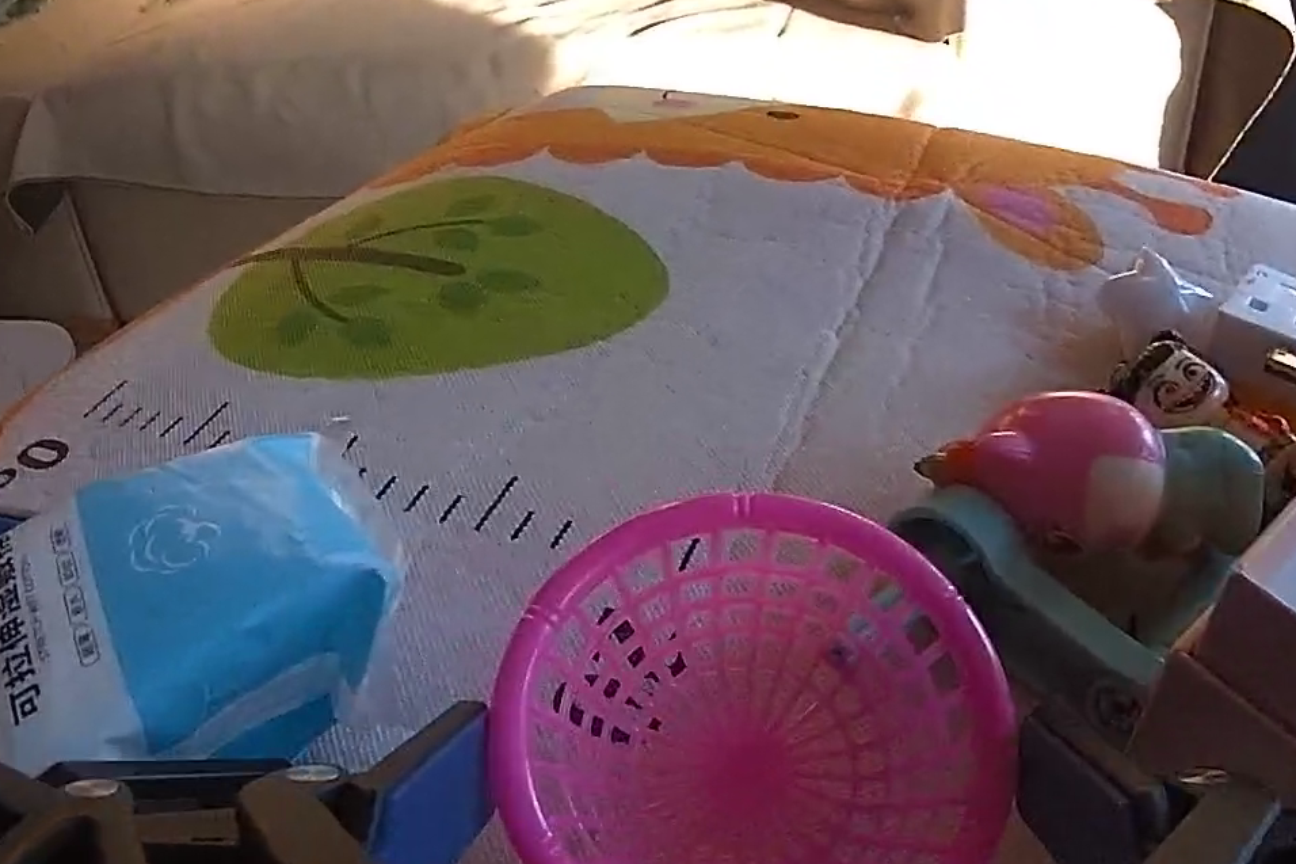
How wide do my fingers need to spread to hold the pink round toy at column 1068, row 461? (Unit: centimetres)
3.9 cm
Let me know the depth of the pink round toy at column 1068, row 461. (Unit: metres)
0.190 m
